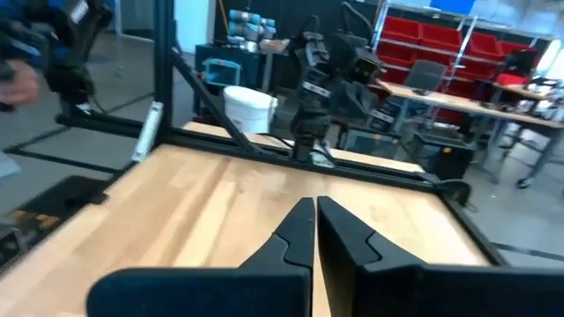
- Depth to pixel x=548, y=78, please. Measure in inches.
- 131.6in
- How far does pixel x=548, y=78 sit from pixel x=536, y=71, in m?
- 0.171m
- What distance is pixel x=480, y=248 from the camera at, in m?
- 0.558m
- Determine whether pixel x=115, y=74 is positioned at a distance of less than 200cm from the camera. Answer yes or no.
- No
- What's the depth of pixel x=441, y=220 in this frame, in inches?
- 24.9in
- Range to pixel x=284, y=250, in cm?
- 6.6cm
